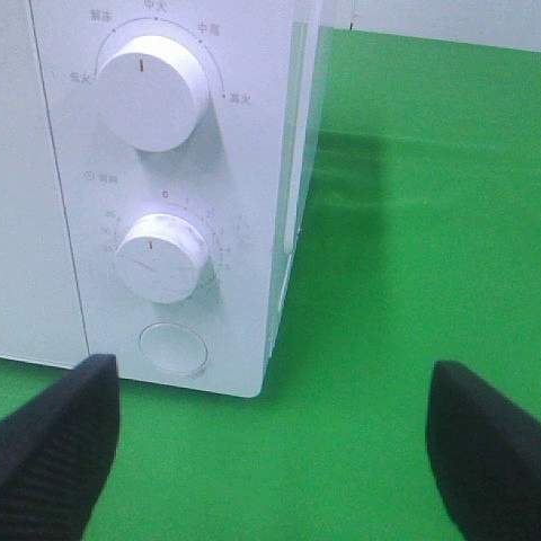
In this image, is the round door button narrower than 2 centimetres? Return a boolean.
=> False
